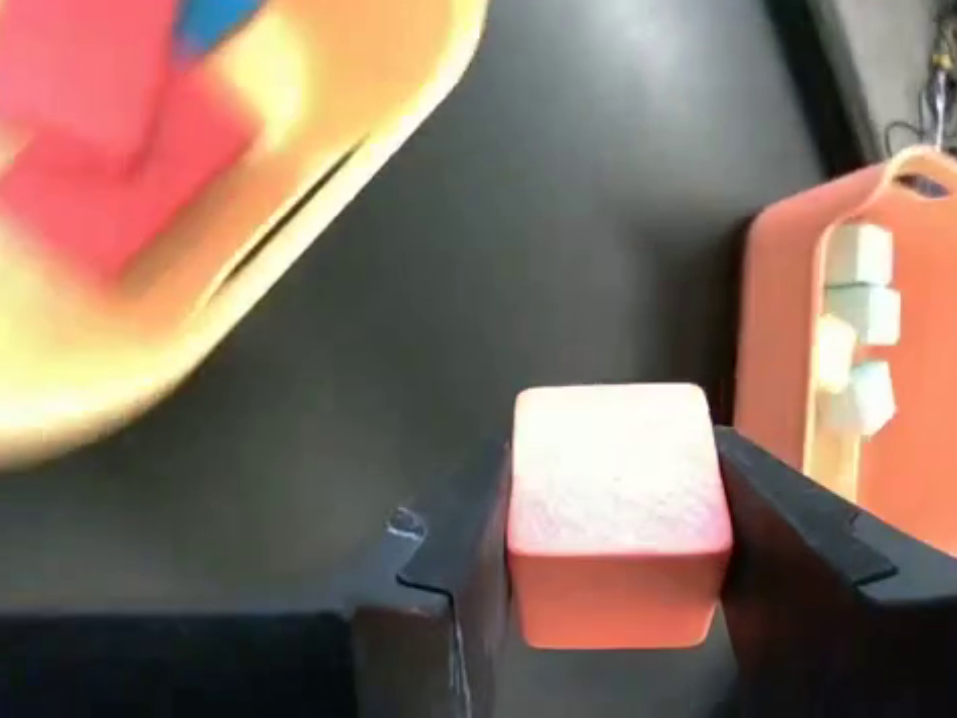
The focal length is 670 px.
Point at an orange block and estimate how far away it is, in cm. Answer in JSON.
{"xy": [616, 512], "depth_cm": 8.8}
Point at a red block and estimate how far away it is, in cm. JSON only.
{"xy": [81, 41], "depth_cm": 15.1}
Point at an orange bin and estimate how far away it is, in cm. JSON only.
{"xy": [935, 462], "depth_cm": 38.2}
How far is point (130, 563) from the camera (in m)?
0.18
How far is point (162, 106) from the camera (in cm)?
16.2
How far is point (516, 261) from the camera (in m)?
0.26
